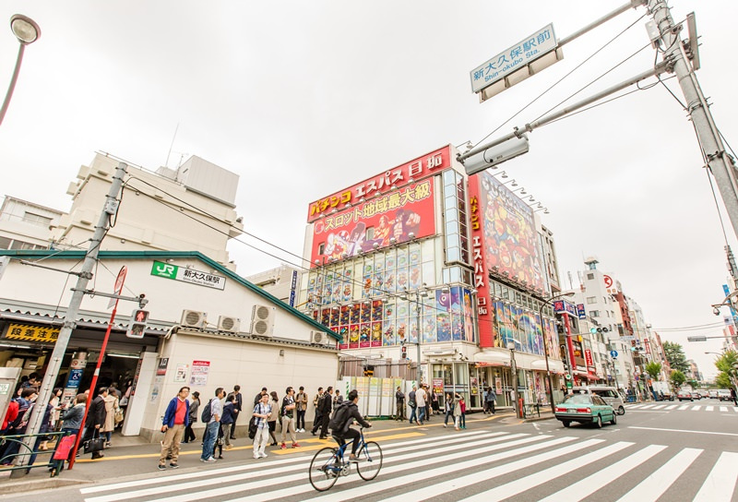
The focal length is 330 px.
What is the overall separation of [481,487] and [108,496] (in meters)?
7.15

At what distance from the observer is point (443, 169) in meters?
33.1

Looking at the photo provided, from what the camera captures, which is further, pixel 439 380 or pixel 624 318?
pixel 624 318

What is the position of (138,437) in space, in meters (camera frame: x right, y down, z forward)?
(-8.64, 7.01, 12.33)

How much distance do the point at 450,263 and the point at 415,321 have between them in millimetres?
6063

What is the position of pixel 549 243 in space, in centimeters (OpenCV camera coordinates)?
(2657, -116, 4841)

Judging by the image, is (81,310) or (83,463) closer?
(83,463)

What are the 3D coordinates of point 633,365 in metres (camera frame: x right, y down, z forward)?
(50.06, 21.75, 62.22)

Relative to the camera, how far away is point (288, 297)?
46969 mm

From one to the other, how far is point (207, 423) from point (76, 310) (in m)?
4.60

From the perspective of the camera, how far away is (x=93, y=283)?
12.7m

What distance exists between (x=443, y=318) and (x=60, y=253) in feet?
79.5

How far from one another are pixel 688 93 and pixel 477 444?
1167 cm

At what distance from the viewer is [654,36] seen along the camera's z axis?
5.73 metres

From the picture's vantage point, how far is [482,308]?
1128 inches

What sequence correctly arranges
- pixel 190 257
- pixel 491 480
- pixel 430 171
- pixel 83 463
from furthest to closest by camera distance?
pixel 430 171
pixel 190 257
pixel 83 463
pixel 491 480

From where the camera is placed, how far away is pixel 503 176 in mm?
37844

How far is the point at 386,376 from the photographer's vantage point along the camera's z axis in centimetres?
2594

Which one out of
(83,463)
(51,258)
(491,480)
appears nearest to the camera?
(491,480)

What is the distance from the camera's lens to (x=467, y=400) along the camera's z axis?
2541 centimetres

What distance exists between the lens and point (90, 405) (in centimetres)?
949

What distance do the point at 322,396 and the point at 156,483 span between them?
25.1 feet

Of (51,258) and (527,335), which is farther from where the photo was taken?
(527,335)
